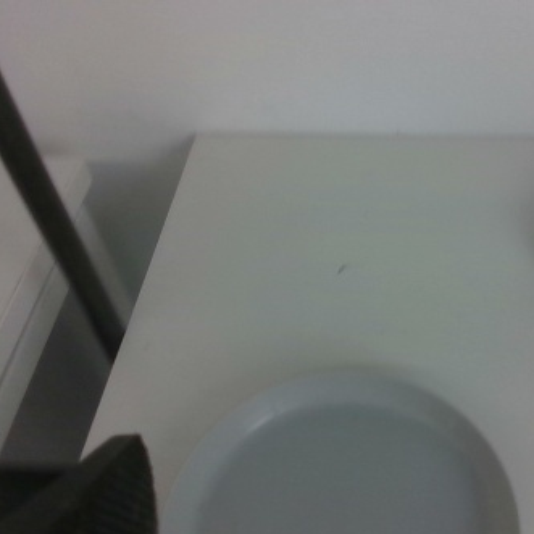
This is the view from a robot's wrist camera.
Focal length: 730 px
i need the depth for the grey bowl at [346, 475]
0.423 meters
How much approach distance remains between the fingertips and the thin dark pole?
0.306 meters
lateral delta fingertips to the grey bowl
0.011 meters left
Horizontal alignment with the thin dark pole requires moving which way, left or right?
Left
